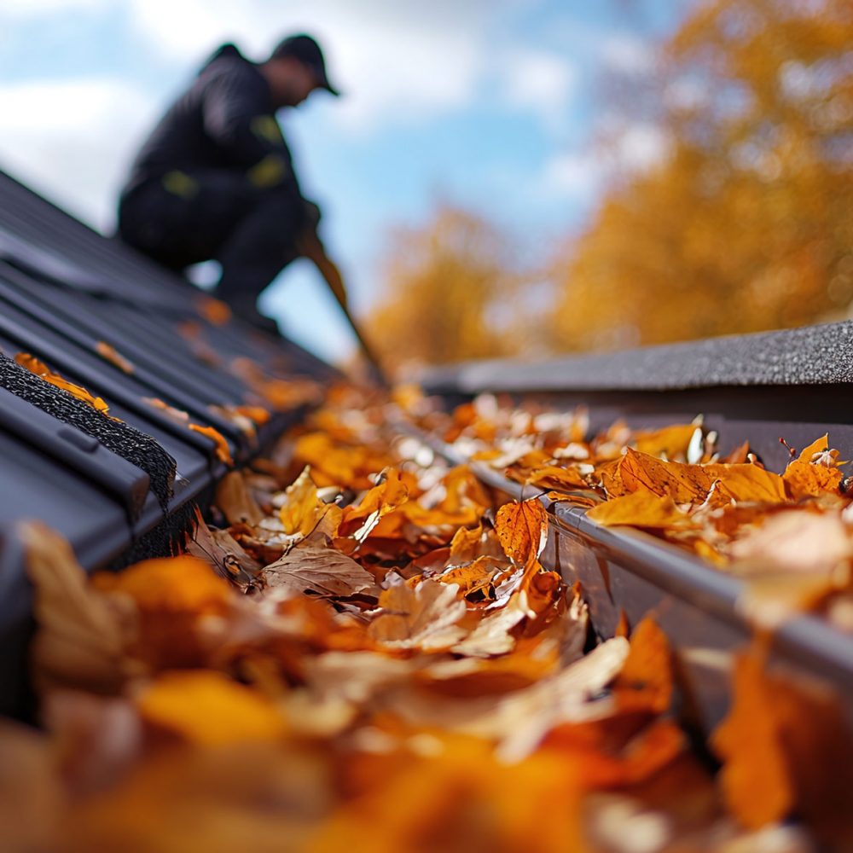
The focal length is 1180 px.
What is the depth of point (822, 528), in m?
1.738
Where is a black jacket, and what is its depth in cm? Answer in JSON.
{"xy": [219, 128], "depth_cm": 392.6}
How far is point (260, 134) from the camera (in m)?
3.948
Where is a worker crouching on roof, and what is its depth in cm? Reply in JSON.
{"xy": [226, 172], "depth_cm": 418.0}
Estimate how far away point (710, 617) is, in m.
1.725
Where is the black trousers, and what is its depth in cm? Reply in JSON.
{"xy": [217, 228], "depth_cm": 407.9}
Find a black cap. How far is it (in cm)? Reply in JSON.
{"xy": [305, 56], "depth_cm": 424.0}
